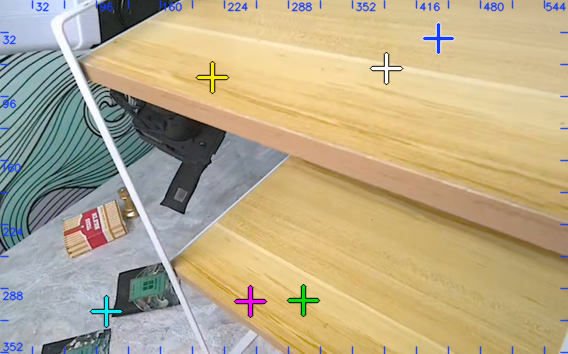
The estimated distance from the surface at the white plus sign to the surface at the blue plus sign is 0.03 m.
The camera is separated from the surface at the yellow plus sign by 0.23 m.
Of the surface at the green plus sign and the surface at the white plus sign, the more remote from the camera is the surface at the green plus sign.
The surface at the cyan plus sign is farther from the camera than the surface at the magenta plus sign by 0.22 m.
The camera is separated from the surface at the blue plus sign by 0.22 m.
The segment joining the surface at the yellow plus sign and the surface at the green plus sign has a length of 0.17 m.
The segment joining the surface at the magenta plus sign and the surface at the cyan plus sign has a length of 0.31 m.
